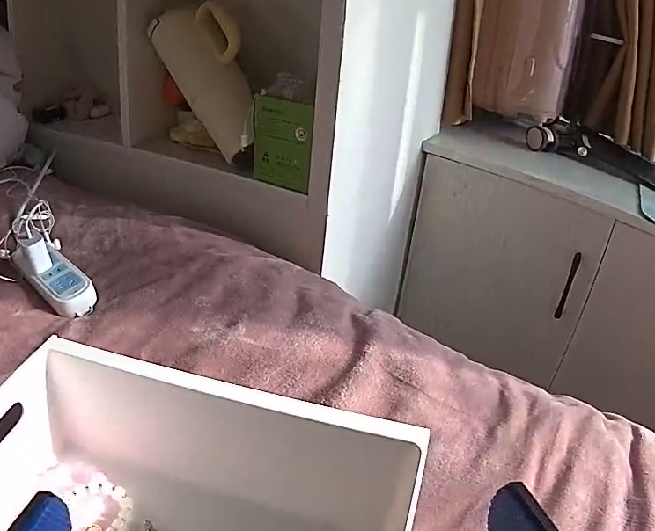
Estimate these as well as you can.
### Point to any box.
(229, 447)

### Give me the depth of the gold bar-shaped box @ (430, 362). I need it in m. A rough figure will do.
No gold bar-shaped box in view, so I can't say.

